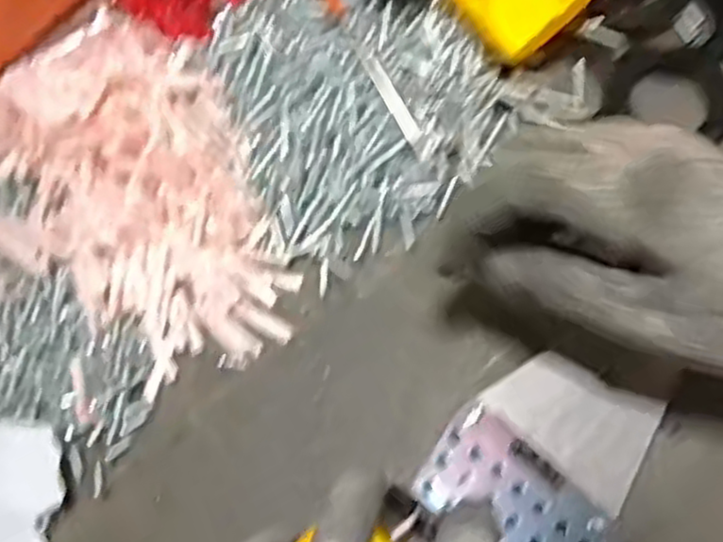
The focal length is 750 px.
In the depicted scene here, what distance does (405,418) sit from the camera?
0.31 metres

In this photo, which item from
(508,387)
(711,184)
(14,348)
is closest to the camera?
(711,184)

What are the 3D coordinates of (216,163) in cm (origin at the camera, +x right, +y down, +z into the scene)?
(-6.0, -4.4, 32.9)

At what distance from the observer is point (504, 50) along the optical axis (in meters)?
0.33

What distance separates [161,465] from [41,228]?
0.359 ft

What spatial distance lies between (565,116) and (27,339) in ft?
0.82

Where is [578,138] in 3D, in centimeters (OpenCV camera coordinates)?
(6.9, -4.1, 23.6)

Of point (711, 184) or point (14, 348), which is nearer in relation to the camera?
point (711, 184)

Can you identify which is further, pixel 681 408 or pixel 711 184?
pixel 681 408

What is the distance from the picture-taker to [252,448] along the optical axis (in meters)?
0.31

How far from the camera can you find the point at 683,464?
0.961 feet

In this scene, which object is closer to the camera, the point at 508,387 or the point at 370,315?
the point at 508,387

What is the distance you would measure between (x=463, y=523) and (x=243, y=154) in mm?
184

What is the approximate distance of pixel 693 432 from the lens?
296 millimetres

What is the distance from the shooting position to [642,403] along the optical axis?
0.932 ft

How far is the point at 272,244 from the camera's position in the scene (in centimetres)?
33.0

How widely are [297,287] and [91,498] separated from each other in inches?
4.68

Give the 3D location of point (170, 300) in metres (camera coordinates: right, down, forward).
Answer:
(-0.080, 0.014, 0.325)

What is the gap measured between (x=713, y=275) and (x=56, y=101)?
0.27m

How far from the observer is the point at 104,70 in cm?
32.9

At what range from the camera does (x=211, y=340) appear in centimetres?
32.3

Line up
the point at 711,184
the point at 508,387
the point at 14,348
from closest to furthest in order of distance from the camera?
the point at 711,184 → the point at 508,387 → the point at 14,348

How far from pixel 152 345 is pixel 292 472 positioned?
0.08 meters
